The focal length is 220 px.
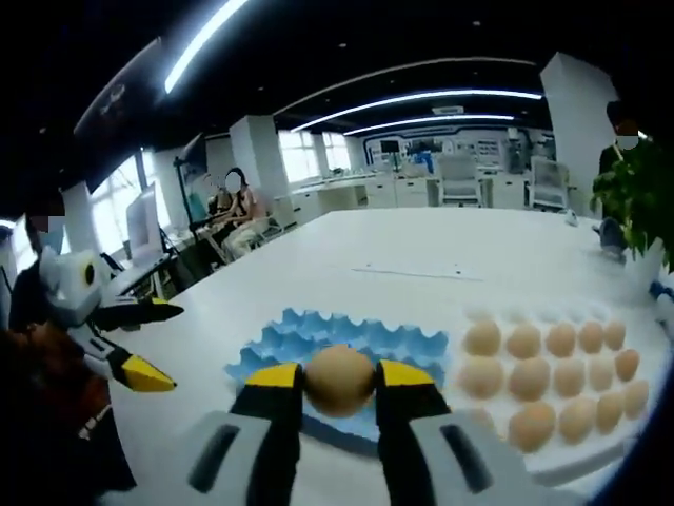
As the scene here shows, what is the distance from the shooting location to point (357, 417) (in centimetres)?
16.1

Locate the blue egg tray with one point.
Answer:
[316, 335]

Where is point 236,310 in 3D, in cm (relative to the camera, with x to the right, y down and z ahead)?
(-21.6, 10.3, 41.7)

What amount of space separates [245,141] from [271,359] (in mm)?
4503

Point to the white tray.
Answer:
(645,416)

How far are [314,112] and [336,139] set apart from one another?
1.846m

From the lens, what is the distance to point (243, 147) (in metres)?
3.659

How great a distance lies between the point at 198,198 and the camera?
1.479m

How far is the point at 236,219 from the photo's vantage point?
7.303 ft

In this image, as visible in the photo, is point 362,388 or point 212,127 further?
point 212,127

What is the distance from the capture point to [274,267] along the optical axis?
60.0 cm

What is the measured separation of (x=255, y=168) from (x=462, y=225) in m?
4.066

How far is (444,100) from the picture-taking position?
419.8 centimetres

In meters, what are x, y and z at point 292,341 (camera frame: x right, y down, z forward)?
(-0.061, 0.103, 0.267)

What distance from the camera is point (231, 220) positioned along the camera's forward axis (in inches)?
87.57

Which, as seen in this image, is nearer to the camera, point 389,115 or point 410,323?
point 410,323

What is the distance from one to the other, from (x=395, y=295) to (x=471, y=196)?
89.13 inches

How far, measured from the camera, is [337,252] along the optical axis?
2.011 feet

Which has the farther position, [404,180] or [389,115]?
[389,115]
